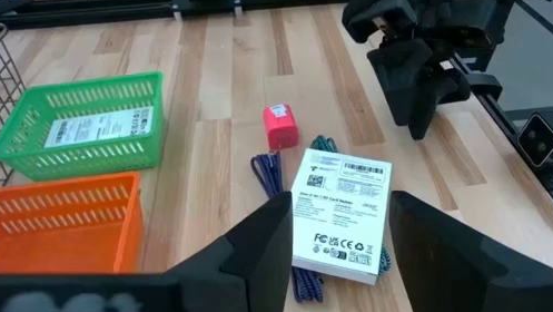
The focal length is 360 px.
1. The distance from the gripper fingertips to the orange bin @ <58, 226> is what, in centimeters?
Approx. 33.8 centimeters.
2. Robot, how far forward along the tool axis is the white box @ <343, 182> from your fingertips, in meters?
Approx. 0.196 meters.
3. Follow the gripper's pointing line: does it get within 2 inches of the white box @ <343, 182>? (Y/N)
N.
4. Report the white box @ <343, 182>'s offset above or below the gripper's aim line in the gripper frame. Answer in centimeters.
Down 8.6 centimeters.
